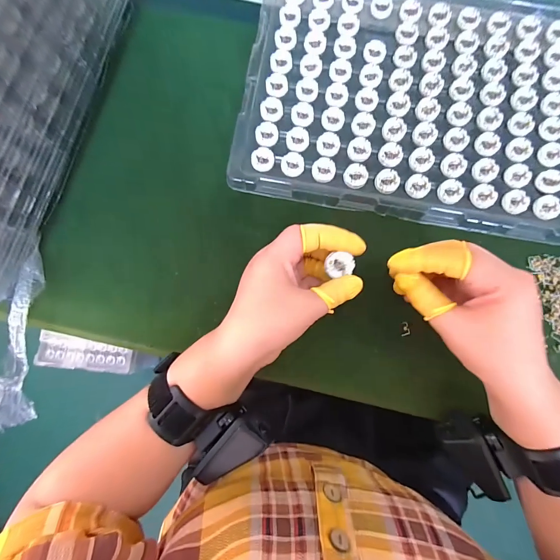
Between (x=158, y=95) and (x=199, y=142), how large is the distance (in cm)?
6.2

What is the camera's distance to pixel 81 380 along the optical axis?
1753 mm

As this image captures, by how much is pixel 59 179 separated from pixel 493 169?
1.405ft

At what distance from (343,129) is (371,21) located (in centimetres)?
13.2

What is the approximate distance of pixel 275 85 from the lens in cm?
31.5

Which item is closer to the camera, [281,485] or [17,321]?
[281,485]

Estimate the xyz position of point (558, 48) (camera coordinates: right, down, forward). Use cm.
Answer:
(29.3, -24.3, 32.4)

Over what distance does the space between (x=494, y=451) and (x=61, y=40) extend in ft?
1.590

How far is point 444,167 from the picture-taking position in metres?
0.305

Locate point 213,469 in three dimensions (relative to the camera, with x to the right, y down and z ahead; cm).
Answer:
(-5.0, 14.1, 22.5)

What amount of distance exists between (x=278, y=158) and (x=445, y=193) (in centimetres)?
16.9

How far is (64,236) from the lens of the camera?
0.288m

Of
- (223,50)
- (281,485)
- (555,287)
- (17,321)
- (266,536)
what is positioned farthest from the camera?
(223,50)

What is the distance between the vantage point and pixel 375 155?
308 millimetres

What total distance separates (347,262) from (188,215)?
0.552 feet

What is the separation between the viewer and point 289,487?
0.231m

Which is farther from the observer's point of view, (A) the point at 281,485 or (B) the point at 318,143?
(B) the point at 318,143

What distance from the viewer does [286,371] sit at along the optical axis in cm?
31.3

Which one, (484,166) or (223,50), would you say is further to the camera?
(223,50)

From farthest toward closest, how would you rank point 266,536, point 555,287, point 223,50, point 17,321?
point 223,50
point 555,287
point 17,321
point 266,536

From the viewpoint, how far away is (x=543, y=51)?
324 mm

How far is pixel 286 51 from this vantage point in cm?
32.2

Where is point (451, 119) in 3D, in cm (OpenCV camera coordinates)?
(17.5, -16.4, 31.2)
